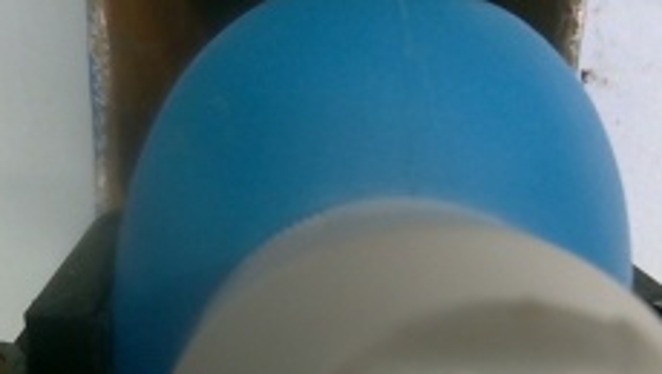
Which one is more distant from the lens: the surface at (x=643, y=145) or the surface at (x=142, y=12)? That would be the surface at (x=643, y=145).
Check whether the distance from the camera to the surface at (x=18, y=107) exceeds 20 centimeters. Yep.
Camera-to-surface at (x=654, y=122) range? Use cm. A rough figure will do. The depth is 31 centimeters.
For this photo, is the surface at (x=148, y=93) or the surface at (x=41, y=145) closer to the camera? The nearer one is the surface at (x=148, y=93).
